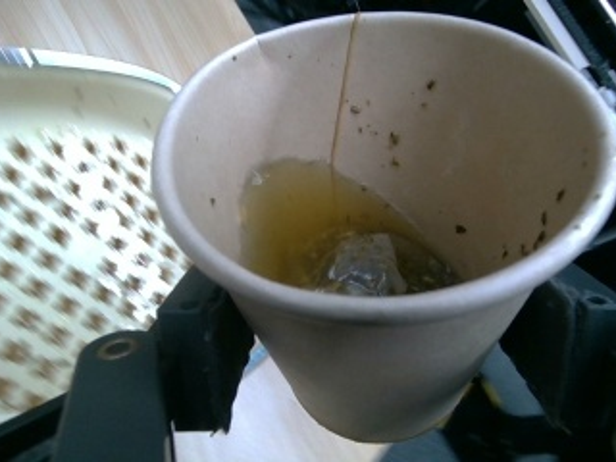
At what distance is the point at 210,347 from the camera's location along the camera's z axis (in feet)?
0.23

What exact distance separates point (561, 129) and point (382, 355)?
0.156ft

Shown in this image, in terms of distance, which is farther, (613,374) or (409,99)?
(409,99)

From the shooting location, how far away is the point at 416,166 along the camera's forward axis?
10.2 cm

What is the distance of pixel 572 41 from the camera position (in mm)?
1298

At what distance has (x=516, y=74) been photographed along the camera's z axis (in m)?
0.07

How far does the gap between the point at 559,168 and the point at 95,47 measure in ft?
1.20

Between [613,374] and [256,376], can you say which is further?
[256,376]

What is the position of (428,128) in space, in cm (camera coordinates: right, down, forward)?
(2.8, -2.3, 9.4)

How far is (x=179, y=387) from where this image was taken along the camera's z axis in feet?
0.24

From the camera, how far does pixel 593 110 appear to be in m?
0.06

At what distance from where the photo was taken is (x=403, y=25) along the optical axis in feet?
0.28

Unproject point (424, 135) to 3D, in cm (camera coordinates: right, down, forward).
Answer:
(2.7, -2.2, 9.5)

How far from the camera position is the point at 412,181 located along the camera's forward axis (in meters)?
0.11

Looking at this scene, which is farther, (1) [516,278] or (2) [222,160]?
(2) [222,160]

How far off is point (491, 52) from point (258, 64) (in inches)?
1.77

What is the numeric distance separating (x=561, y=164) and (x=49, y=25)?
1.228 feet
